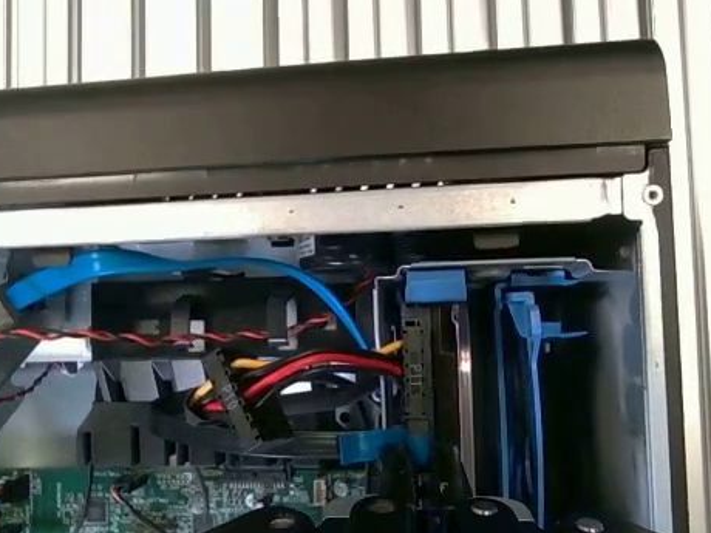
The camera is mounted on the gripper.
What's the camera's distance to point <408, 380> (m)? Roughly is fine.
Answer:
Roughly 0.16 meters
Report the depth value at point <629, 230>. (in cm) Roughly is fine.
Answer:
Roughly 16 centimeters
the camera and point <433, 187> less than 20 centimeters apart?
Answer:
Yes
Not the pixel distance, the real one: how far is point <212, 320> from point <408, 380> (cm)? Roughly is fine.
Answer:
Roughly 9 centimeters
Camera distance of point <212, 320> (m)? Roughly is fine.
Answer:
Roughly 0.23 meters
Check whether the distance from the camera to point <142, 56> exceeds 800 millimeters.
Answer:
No
